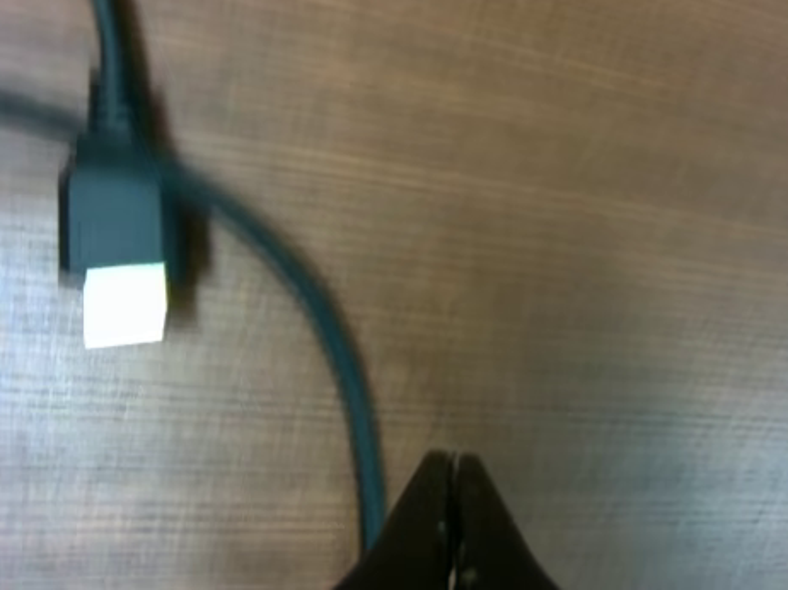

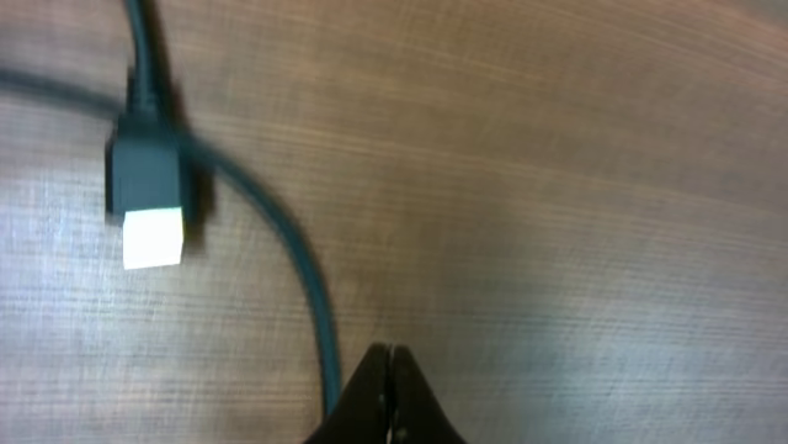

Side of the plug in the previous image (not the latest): left.
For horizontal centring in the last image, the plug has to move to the right.
